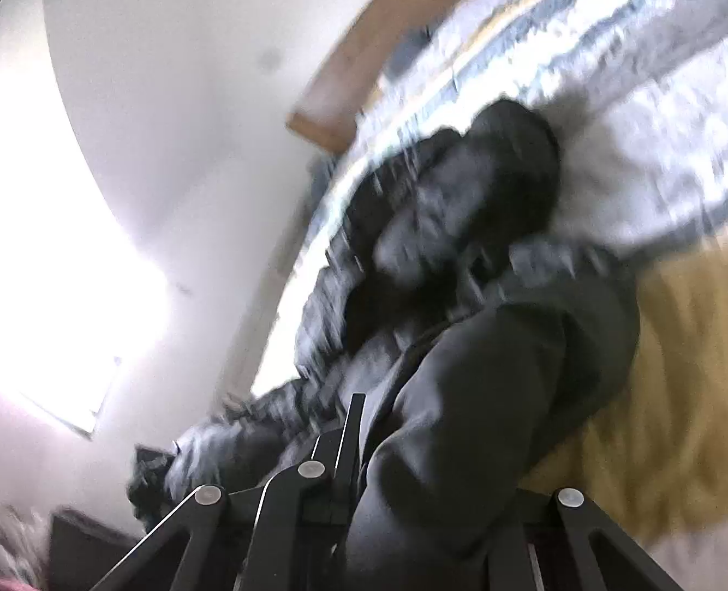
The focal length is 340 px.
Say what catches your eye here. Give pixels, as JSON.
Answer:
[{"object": "bright window", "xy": [55, 296]}, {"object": "bed cover", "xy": [710, 329]}]

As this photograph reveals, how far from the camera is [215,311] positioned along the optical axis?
171.3 cm

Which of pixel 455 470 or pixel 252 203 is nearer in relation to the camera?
pixel 455 470

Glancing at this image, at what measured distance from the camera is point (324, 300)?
0.398 m

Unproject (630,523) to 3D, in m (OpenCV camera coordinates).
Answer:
(0.146, 0.125, 0.108)

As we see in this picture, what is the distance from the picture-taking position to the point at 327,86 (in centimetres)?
174.1

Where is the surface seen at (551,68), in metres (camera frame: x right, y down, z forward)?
(0.305, -0.395, 0.409)

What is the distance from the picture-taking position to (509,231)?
0.929 ft

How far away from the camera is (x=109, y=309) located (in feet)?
4.468

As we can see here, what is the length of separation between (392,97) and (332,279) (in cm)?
145.3

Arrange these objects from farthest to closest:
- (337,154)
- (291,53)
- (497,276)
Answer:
(337,154)
(291,53)
(497,276)

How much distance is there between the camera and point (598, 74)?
29.3 centimetres

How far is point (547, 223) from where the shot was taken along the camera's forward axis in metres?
0.292

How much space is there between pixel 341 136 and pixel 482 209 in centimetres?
196.9

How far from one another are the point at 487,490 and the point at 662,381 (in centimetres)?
17.2

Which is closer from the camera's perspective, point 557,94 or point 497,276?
point 497,276

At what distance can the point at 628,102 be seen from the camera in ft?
0.769

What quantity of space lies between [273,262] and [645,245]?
203.6 cm
